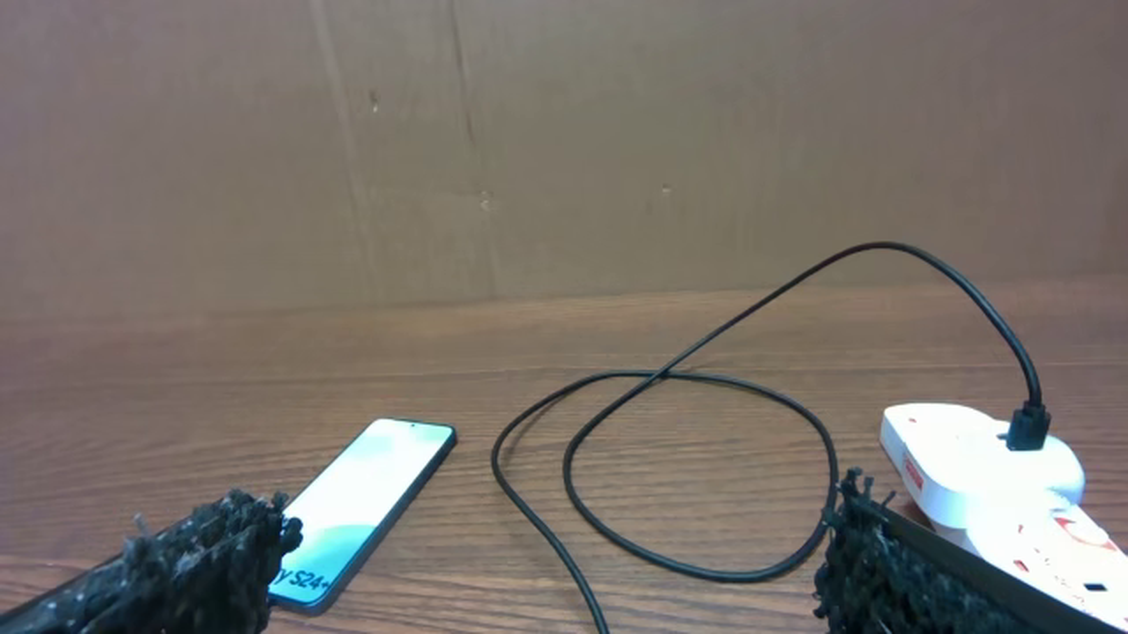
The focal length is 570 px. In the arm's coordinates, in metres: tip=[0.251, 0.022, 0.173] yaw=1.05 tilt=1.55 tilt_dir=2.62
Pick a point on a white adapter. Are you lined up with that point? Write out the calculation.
White adapter: pixel (996, 495)
Spot straight below the gripper: below the picture
Offset right in the picture ≈ 0.191 m
Offset up in the picture ≈ 0.130 m
Picture right, in the arm's axes = (cos(yaw), sin(yaw)) = (cos(1.05), sin(1.05)) = (0.498, 0.867)
Picture up, in the arm's axes = (-sin(yaw), cos(yaw)) = (-0.867, 0.498)
Move = offset right · picture right + offset up · picture up = 0.191 · (0.498, 0.867) + 0.130 · (-0.867, 0.498) = (-0.018, 0.230) m
Goal = tip + move = (0.251, 0.022) + (-0.018, 0.230) = (0.233, 0.252) m
Length of the move = √((-0.018)² + 0.230²) = 0.231 m
Lined up (within 0.02 m)? 0.231 ≥ 0.02, so no
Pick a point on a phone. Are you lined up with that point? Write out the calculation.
Phone: pixel (349, 504)
Spot straight below the gripper: below the picture
Offset right in the picture ≈ -0.155 m
Offset up in the picture ≈ 0.205 m
Picture right, in the arm's axes = (cos(yaw), sin(yaw)) = (cos(1.05), sin(1.05)) = (0.498, 0.867)
Picture up, in the arm's axes = (-sin(yaw), cos(yaw)) = (-0.867, 0.498)
Move = offset right · picture right + offset up · picture up = -0.155 · (0.498, 0.867) + 0.205 · (-0.867, 0.498) = (-0.255, -0.032) m
Goal = tip + move = (0.251, 0.022) + (-0.255, -0.032) = (-0.004, -0.010) m
Length of the move = √((-0.255)² + (-0.032)²) = 0.257 m
Lined up (within 0.02 m)? 0.257 ≥ 0.02, so no
